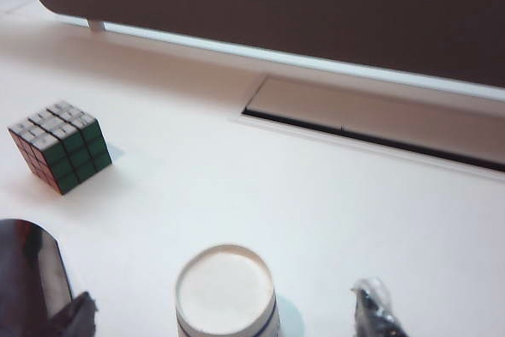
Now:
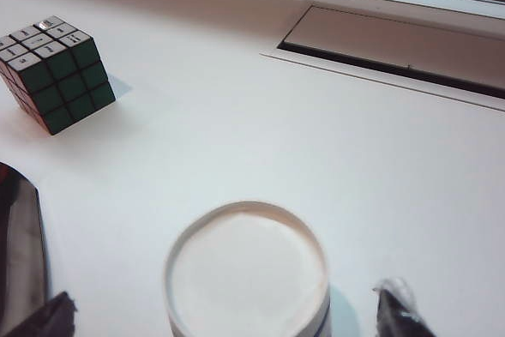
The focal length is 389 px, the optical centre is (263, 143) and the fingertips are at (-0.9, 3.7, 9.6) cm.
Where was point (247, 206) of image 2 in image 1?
[223, 247]
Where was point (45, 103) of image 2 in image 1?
[59, 171]
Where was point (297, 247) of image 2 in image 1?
[254, 271]
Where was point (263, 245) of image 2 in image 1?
[234, 271]
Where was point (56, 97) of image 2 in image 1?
[67, 166]
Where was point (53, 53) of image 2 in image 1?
[67, 134]
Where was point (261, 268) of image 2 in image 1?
[232, 285]
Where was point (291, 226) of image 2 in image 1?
[250, 258]
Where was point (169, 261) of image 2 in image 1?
[177, 284]
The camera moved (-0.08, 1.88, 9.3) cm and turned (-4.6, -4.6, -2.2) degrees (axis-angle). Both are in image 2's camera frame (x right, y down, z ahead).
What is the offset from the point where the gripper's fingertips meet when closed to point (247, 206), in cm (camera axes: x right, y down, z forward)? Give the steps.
Same point in image 1: (223, 247)
Lens distortion: small
Without the rotation = (223, 247) rotated by (4.6, 4.6, 2.2) degrees = (252, 213)
Disparity in y = 213 - 206 = 7 px, too small to triangulate
Depth by eye ~ 14.5 cm
Right of the camera = (x - centre x) * depth / focal length = (247 - 263) * 14.5 / 389 = -0.6 cm
Down from the camera = (y - centre y) * depth / focal length = (206 - 143) * 14.5 / 389 = 2.3 cm
From the fingertips = (right, down, depth) - fingertips = (-0.6, 2.3, 14.5) - (-0.9, 3.7, 9.6) = (0.3, -1.4, 4.9) cm
Is that point where the fingertips would close? no
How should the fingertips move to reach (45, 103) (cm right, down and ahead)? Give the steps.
Same point in image 1: (59, 171)
Lens distortion: small
Without the rotation = (59, 171) rotated by (4.6, 4.6, 2.2) degrees = (97, 132)
Disparity in x = 97 - 45 = 52 px
Pixels from centre = 97 - 263 = -166 px
Depth = (focal length * move right - pixels from centre * move ahead) / disparity = (389 * (-0.08) - (-166) * 9.3) / 52 = (-31.12 - (-1543.8)) / 52 = 1512.68 / 52 = 29.1 cm
Right of the camera = (x - centre x) * depth / focal length = (45 - 263) * 29.1 / 389 = -16.3 cm
Down from the camera = (y - centre y) * depth / focal length = (103 - 143) * 29.1 / 389 = -3.0 cm
From the fingertips = (right, down, depth) - fingertips = (-16.3, -3.0, 29.1) - (-0.9, 3.7, 9.6) = (-15.4, -6.7, 19.5) cm
Is that point where the fingertips would close? no
